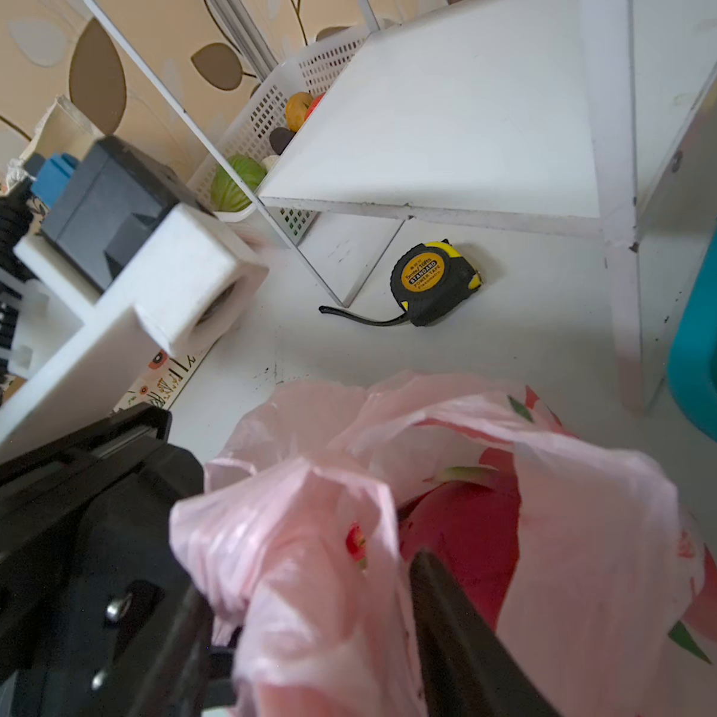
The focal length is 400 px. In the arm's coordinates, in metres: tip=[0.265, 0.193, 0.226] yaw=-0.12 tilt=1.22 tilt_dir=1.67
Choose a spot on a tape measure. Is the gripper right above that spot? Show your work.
Tape measure: pixel (437, 277)
Going straight down, the gripper lands at: (310, 577)
Error right in the image ≈ 0.027 m
Error up in the image ≈ 0.258 m
Image right, in the arm's axes = (cos(yaw), sin(yaw)) = (cos(-0.12), sin(-0.12)) = (0.993, -0.120)
Image up, in the arm's axes = (-sin(yaw), cos(yaw)) = (0.120, 0.993)
Move = error right × image right + error up × image up = 0.027 × (0.993, -0.120) + 0.258 × (0.120, 0.993) = (0.058, 0.253) m
Target = tip + move = (0.265, 0.193) + (0.058, 0.253) = (0.323, 0.446) m
Distance to move = √(0.058² + 0.253²) = 0.260 m
Lined up (within 0.02 m)? 0.260 ≥ 0.02, so no
